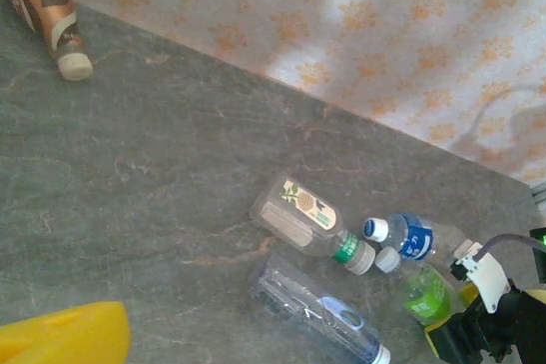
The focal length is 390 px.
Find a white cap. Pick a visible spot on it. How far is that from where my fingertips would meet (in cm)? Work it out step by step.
Where the fingertips would meet: at (319, 311), depth: about 9.4 cm
White cap: at (74, 65), depth: about 43.4 cm
Ahead = object depth - fingertip depth = 43.4 - 9.4 = 34.0 cm
Right of the fingertips: about -26.9 cm
Down from the fingertips: about -14.7 cm
Total distance = sqrt(ahead^2 + right^2 + down^2) = sqrt(34.0^2 + (-26.9)^2 + (-14.7)^2) = 45.8 cm
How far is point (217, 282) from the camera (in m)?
0.427
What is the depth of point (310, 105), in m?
0.647
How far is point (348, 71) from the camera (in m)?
0.627
